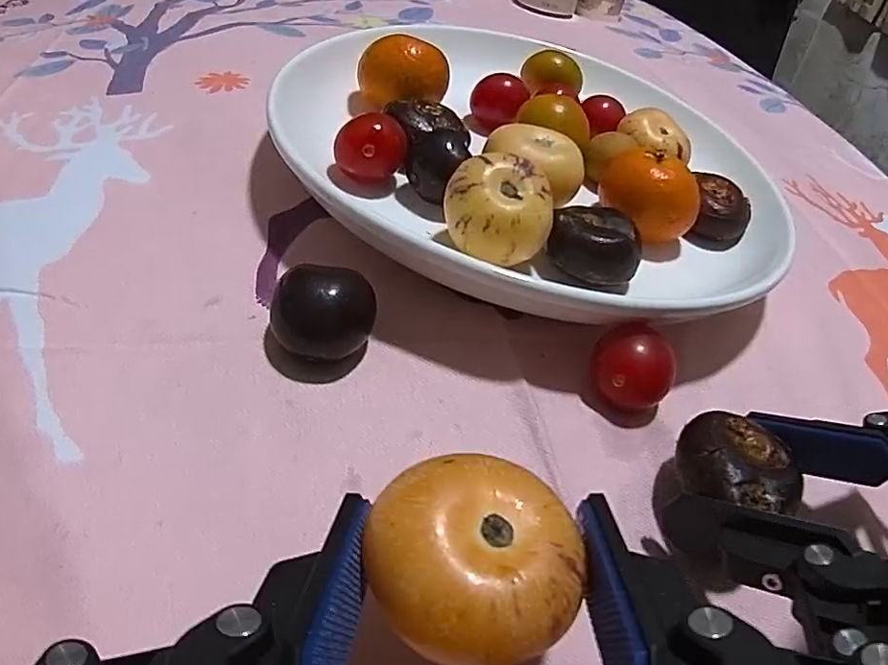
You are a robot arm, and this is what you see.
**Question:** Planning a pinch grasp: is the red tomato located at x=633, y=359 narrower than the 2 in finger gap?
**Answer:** Yes

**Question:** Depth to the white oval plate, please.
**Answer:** 9.6 in

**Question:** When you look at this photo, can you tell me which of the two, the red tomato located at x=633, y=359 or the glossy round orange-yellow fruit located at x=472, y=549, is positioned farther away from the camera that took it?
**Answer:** The red tomato

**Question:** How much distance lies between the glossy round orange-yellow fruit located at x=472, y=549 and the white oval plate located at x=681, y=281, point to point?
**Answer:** 7.3 in

